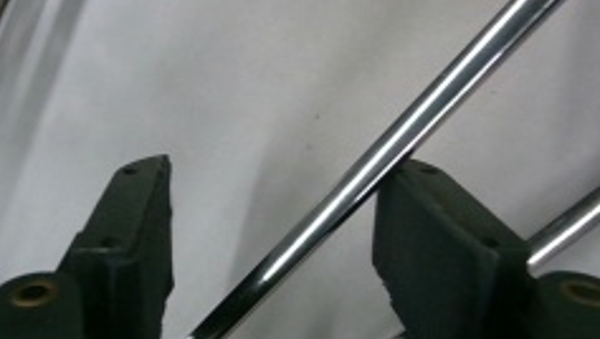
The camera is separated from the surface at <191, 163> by 5.6 inches.
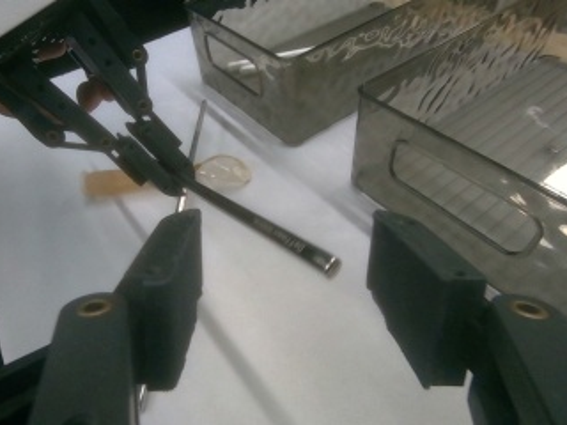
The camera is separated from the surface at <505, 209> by 10.2 inches.
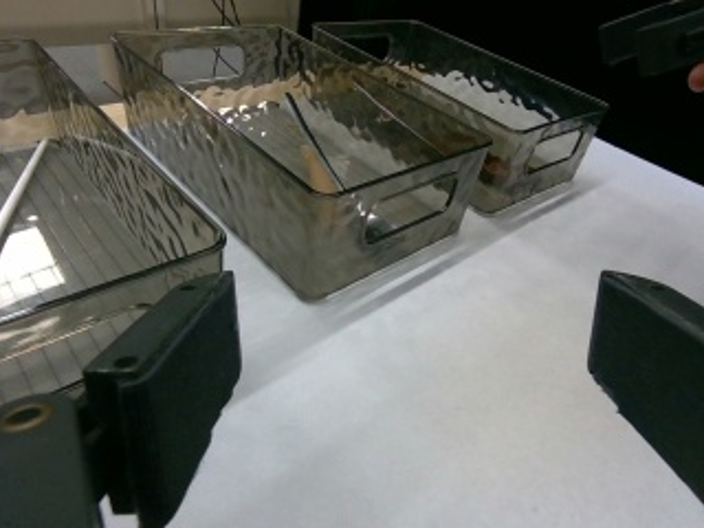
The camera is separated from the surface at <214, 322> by 3.2 inches.
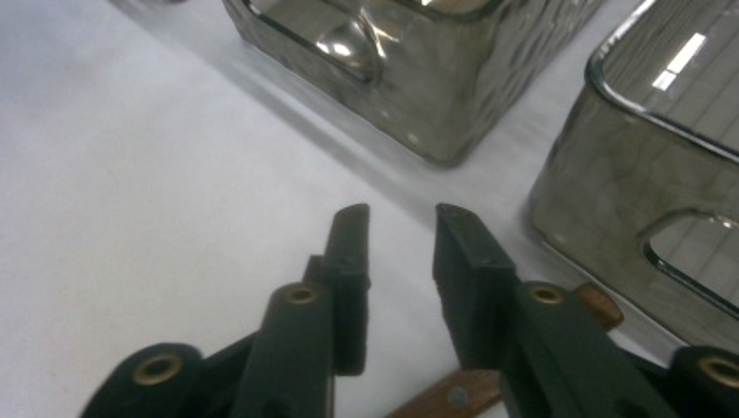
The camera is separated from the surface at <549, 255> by 5.6 inches.
